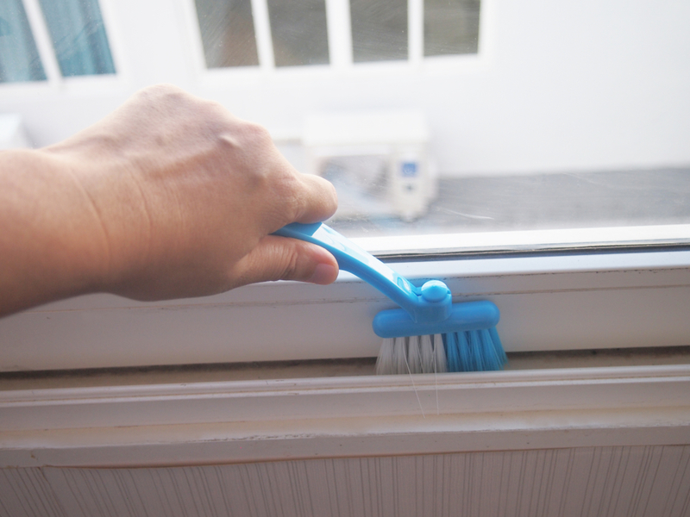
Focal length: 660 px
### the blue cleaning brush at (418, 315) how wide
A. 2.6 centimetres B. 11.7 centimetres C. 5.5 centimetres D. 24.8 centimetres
C. 5.5 centimetres

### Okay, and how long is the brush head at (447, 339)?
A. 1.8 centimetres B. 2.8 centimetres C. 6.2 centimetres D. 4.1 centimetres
C. 6.2 centimetres

